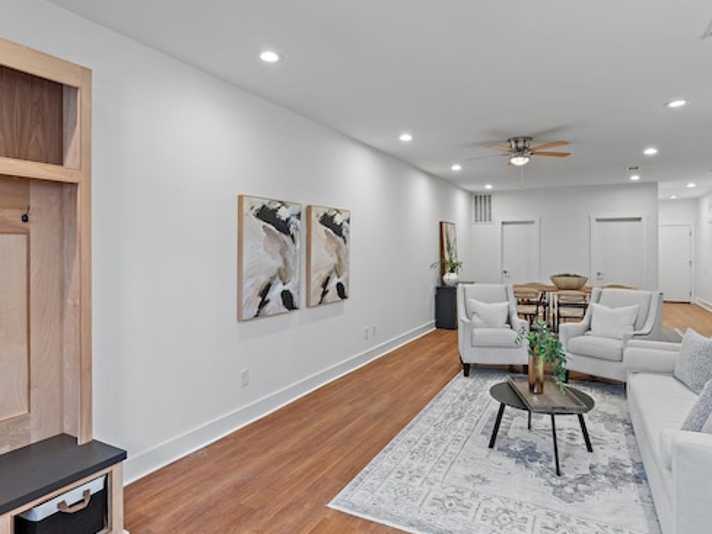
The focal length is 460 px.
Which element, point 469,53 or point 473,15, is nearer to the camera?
point 473,15

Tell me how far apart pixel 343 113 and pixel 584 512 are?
351 cm

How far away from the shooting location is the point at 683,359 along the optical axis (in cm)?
333

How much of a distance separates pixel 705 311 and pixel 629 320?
664 centimetres

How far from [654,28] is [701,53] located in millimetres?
588

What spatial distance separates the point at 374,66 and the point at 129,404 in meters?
2.68

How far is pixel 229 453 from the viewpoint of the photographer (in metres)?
3.21

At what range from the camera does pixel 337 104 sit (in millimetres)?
3944

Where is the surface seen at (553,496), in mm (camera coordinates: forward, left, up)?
(2606, -1129, -1310)

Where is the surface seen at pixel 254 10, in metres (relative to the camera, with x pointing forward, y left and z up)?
(2.40, 0.53, 1.35)

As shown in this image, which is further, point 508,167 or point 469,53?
point 508,167

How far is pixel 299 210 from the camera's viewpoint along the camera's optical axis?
4.24 meters

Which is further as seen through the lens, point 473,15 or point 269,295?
point 269,295

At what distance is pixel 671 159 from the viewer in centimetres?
609

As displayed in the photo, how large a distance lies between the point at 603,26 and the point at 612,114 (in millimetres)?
1885

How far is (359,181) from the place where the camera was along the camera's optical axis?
17.5 feet

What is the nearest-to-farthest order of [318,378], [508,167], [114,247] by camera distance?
[114,247] → [318,378] → [508,167]

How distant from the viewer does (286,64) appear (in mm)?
3114

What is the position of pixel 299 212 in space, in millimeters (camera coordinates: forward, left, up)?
(4238, 519, 510)

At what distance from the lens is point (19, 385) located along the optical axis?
221 centimetres

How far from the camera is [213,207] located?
11.1 feet

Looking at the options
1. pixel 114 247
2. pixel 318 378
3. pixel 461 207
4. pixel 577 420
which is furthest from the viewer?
pixel 461 207

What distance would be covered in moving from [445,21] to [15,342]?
271 centimetres
